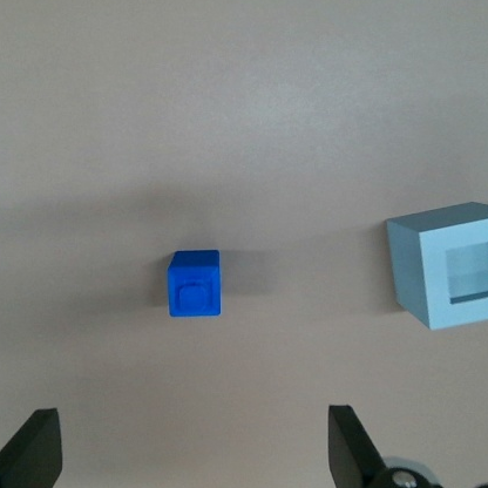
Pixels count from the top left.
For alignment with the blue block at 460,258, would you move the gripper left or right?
From what I can see, right.

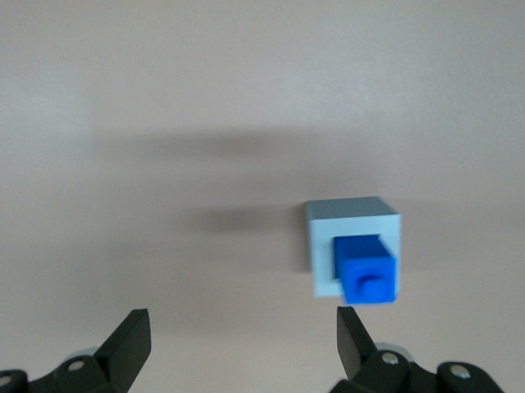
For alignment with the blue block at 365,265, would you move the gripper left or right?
From what I can see, right.

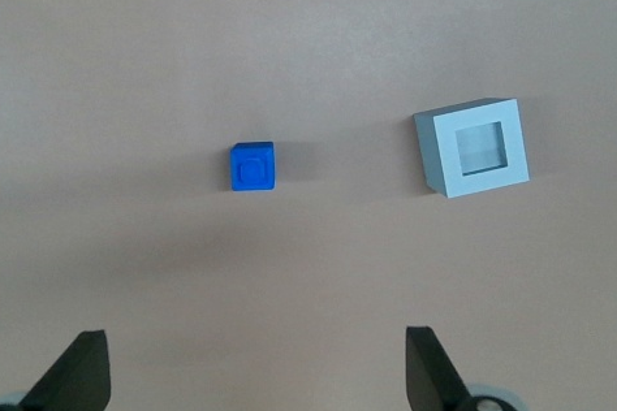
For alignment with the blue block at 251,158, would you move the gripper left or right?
From what I can see, left.

